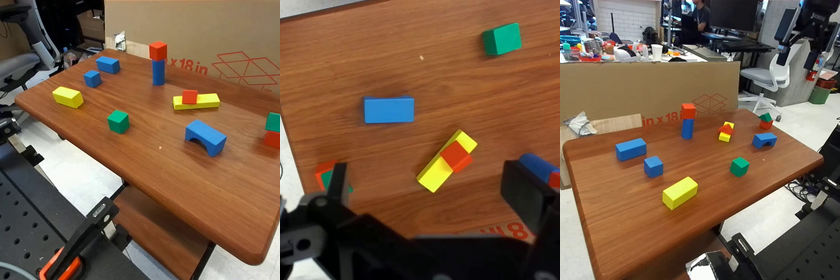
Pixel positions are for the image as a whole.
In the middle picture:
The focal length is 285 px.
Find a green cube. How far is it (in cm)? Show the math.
Location: (502, 40)
Edges: (498, 26), (505, 53)
Size in pixels = √((505 − 498)² + (53 − 26)²) = 28 px
Physical size ≈ 3.2 cm
Depth = focal length × physical size ÷ size in pixels = 285 × 3.2 ÷ 28 = 32.6 cm
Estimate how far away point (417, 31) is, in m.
0.361
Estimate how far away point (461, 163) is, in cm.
37.4
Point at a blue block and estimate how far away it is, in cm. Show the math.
Location: (389, 110)
Edges: (363, 110), (414, 108)
Size in pixels = √((414 − 363)² + (110 − 108)²) = 51 px
Physical size ≈ 6.4 cm
Depth = focal length × physical size ÷ size in pixels = 285 × 6.4 ÷ 51 = 35.8 cm
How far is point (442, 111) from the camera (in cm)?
39.2
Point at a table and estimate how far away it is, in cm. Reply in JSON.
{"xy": [315, 77], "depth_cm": 36.9}
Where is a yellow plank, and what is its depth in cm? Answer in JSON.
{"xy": [434, 177], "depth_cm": 39.9}
